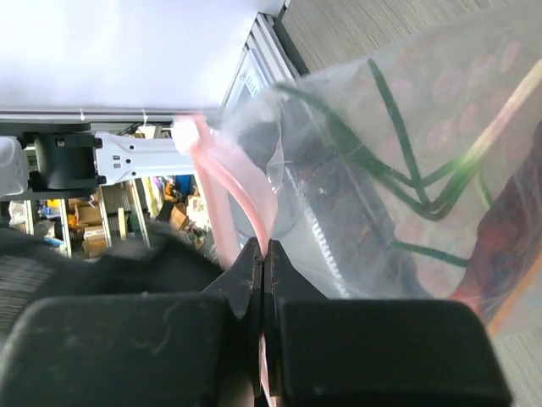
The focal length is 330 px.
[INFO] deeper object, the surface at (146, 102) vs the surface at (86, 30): The surface at (146, 102)
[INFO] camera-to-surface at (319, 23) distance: 52.9 centimeters
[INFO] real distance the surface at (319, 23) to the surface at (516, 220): 40.7 centimeters
